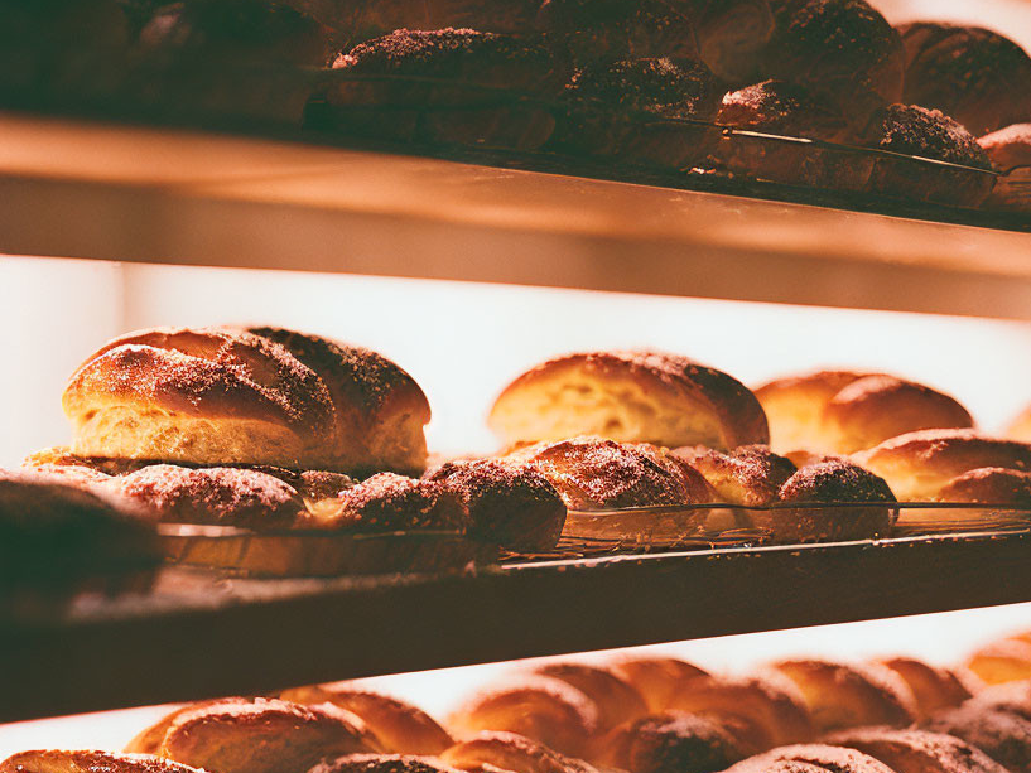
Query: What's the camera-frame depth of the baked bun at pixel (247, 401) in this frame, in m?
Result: 0.799
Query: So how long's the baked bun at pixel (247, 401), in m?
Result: 0.130
